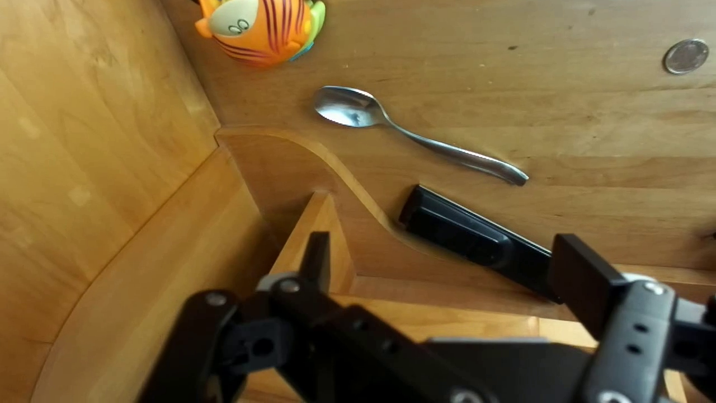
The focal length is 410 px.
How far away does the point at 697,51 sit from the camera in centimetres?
27.5

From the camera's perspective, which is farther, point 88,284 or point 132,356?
point 132,356

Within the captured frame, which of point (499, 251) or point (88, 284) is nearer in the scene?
point (88, 284)

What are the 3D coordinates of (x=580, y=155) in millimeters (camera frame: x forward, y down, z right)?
(350, -41, 187)

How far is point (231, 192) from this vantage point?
1.460 feet

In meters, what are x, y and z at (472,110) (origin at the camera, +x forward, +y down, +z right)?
(0.349, -0.079, 0.095)

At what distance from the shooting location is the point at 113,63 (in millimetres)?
320

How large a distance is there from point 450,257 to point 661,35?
0.269 metres

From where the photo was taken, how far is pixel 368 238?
0.472 m

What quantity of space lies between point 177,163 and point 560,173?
1.154ft

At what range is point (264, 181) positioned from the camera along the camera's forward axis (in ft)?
1.498

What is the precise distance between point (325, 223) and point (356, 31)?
0.192 metres

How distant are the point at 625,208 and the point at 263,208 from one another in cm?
37.4

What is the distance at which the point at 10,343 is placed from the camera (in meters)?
0.262

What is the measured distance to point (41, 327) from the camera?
10.97 inches

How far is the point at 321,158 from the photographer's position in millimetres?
411

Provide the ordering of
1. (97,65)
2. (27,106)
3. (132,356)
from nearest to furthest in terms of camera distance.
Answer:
(27,106)
(97,65)
(132,356)
